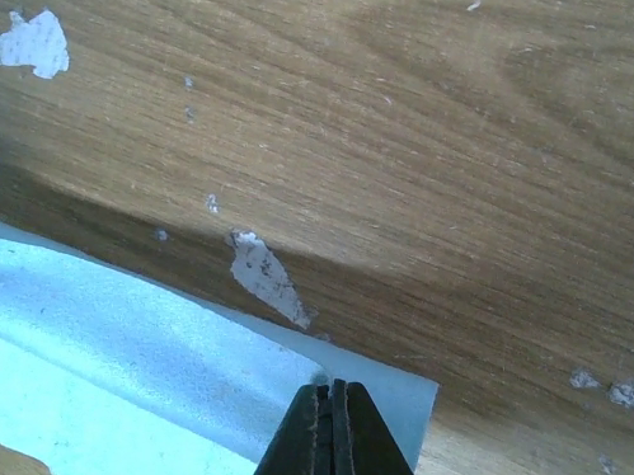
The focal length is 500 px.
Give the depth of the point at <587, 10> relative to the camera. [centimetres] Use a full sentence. The estimated depth of the point at <587, 10> from the camera is 10.1 cm.
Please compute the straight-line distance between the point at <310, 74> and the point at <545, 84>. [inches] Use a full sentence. The distance from the point at <310, 74> to the point at <545, 84> is 2.1 in.
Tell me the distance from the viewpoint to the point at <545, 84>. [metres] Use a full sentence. From the viewpoint of this photo, the point at <545, 84> is 0.104 m away.
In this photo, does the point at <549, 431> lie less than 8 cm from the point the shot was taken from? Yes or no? no
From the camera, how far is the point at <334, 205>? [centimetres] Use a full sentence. Along the camera's viewing axis, the point at <334, 205> is 12.1 cm out.
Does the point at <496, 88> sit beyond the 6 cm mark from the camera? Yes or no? yes
